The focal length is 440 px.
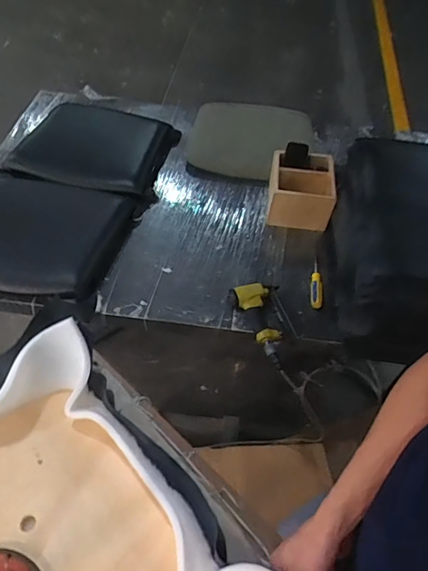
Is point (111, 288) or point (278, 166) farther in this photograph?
point (278, 166)

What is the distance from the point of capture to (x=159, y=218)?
1.419 meters

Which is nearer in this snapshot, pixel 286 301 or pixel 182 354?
pixel 286 301

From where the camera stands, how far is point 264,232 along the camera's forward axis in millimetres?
1395

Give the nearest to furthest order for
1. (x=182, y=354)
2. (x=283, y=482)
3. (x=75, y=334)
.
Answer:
(x=75, y=334)
(x=283, y=482)
(x=182, y=354)

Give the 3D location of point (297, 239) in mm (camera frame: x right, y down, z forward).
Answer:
(268, -149, 1403)

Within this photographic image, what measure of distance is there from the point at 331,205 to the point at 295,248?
16.9 centimetres

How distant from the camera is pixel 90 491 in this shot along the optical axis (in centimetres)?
58.3

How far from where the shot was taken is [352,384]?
1926 mm

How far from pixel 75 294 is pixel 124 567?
757mm

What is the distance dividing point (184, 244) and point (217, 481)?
2.716 ft

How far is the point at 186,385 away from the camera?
196.4cm

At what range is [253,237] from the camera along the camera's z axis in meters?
1.382

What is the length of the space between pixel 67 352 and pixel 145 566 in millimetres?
300

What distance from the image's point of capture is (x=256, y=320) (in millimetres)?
1183

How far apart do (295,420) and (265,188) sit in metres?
0.889

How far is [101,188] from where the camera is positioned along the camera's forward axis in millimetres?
1443

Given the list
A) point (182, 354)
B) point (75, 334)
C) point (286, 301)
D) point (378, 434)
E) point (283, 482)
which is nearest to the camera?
point (378, 434)

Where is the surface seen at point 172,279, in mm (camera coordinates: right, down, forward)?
(-121, -17, 1269)

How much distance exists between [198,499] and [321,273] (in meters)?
0.842

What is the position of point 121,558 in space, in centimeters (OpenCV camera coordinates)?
(-11.3, 33.5, 53.5)

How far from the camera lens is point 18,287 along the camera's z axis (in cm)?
120.0

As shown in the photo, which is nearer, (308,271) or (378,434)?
(378,434)
